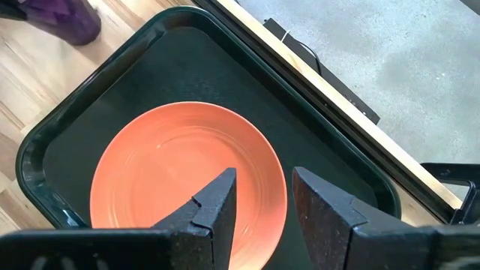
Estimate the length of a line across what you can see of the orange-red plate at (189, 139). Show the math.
Real size ≈ 24.2 cm
Opposite edges: (105, 151), (285, 206)
Apparent size = √((285 − 105)² + (206 − 151)²) = 188 px
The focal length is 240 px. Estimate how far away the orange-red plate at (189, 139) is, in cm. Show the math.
Distance = focal length × real size ÷ apparent size = 240 × 24.2 ÷ 188 = 30.9 cm
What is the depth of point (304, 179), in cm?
9.1
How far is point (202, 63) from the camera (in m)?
0.361
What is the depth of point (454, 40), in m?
1.233
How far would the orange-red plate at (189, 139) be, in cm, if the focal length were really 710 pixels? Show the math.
Distance = focal length × real size ÷ apparent size = 710 × 24.2 ÷ 188 = 91.4 cm
